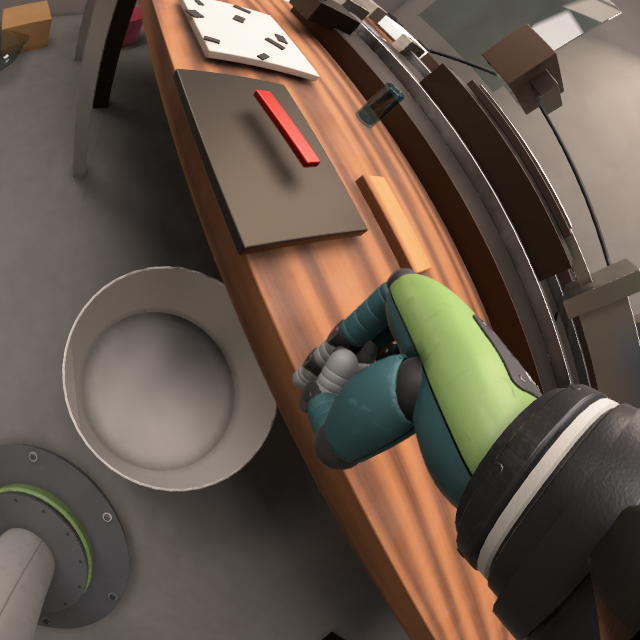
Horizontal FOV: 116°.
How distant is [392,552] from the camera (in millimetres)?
213

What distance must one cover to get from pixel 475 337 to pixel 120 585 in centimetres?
99.2

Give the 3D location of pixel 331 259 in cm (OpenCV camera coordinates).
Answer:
(1.0, -5.4, 27.8)

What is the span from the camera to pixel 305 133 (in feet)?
0.963

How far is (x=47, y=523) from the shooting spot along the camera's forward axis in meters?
0.413

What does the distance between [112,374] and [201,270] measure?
45.7cm

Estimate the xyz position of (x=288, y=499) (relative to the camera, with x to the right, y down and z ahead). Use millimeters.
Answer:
(-104, 595, 929)

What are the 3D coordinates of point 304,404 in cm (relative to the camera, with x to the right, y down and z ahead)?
(-0.8, 4.2, 15.4)

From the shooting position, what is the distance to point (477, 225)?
42.2cm

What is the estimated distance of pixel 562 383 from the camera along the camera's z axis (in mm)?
462

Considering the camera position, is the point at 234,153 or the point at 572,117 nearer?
the point at 234,153

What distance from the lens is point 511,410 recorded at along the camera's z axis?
2.69 inches

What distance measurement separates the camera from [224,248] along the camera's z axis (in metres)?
0.246

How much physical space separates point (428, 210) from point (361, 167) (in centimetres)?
13.8

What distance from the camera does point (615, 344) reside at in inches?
17.26

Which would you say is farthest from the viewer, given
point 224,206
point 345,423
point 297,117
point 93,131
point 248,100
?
point 93,131

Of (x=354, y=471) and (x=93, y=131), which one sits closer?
(x=354, y=471)

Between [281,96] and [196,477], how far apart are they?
737mm

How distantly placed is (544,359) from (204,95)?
2.007 ft

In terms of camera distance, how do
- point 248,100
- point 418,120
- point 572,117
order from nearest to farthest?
point 248,100 < point 418,120 < point 572,117

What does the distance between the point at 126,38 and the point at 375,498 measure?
215.8 centimetres

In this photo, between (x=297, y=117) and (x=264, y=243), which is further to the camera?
(x=297, y=117)

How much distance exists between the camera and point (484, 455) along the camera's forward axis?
0.064 meters
